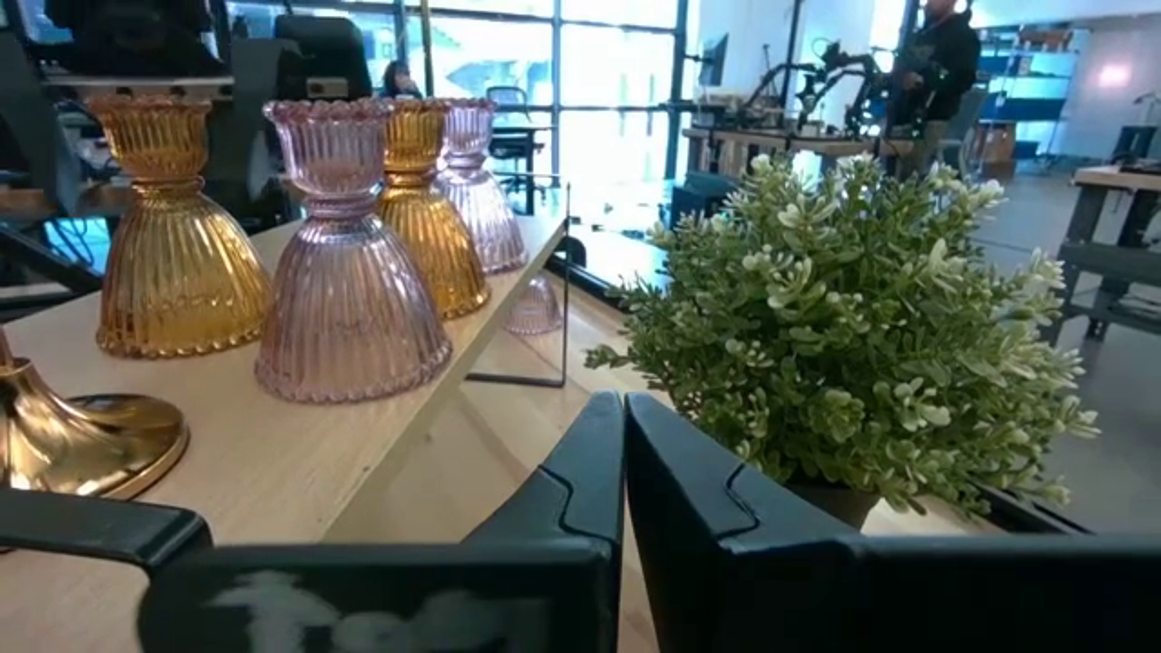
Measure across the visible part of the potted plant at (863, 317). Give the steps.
Actual size ≈ 15.7 cm
Endpoints: (702, 219), (1056, 436)
Apparent size = √((1056 − 702)² + (436 − 219)²) = 415 px
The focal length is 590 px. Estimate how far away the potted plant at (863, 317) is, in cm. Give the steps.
Depth = focal length × actual size / apparent size = 590 × 15.7 / 415 = 22.3 cm
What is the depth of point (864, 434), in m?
0.216
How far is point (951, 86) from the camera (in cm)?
336.2
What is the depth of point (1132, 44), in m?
3.751
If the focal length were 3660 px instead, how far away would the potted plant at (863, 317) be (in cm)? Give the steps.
Depth = focal length × actual size / apparent size = 3660 × 15.7 / 415 = 138.5 cm
